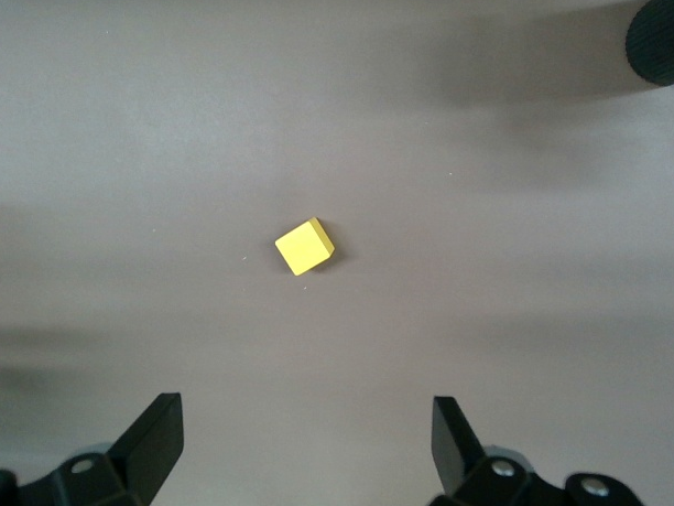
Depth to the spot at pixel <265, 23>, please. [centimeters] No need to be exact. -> I'd say 51 cm.
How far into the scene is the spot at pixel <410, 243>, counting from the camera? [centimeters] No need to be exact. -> It's 53 cm away.
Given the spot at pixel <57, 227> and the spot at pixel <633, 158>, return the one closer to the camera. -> Looks like the spot at pixel <633, 158>.
